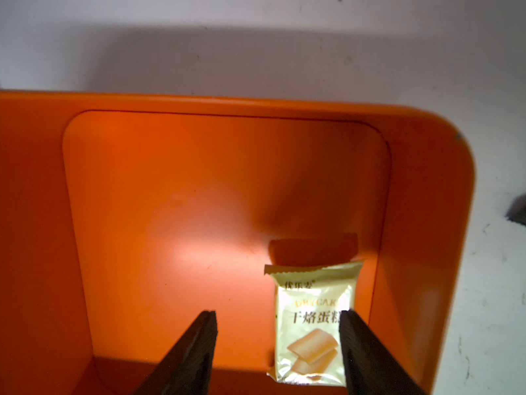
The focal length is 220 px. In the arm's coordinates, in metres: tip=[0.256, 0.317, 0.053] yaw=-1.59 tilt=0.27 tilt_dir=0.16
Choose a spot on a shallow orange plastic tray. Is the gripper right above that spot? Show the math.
Shallow orange plastic tray: at (198, 211)
Spot straight below the gripper: (279, 285)
Offset right in the picture: about -0.048 m
Offset up in the picture: about 0.034 m
Picture right, in the arm's axes = (cos(yaw), sin(yaw)) = (cos(-1.59), sin(-1.59)) = (-0.019, -1.000)
Picture up, in the arm's axes = (-sin(yaw), cos(yaw)) = (1.000, -0.019)
Move = offset right * picture right + offset up * picture up = -0.048 * (-0.019, -1.000) + 0.034 * (1.000, -0.019) = (0.035, 0.047) m
New position = tip + move = (0.256, 0.317) + (0.035, 0.047) = (0.291, 0.364) m
Length of the move = sqrt(0.035^2 + 0.047^2) = 0.059 m
Lined up (within 0.02 m)? 0.059 >= 0.02, so no
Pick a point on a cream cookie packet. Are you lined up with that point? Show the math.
Cream cookie packet: at (315, 307)
Spot straight below the gripper: (279, 285)
Offset right in the picture: about 0.020 m
Offset up in the picture: about -0.012 m
Picture right, in the arm's axes = (cos(yaw), sin(yaw)) = (cos(-1.59), sin(-1.59)) = (-0.019, -1.000)
Picture up, in the arm's axes = (-sin(yaw), cos(yaw)) = (1.000, -0.019)
Move = offset right * picture right + offset up * picture up = 0.020 * (-0.019, -1.000) + (-0.012) * (1.000, -0.019) = (-0.012, -0.020) m
New position = tip + move = (0.256, 0.317) + (-0.012, -0.020) = (0.244, 0.297) m
Length of the move = sqrt((-0.012)^2 + (-0.020)^2) = 0.023 m
Lined up (within 0.02 m)? 0.023 >= 0.02, so no
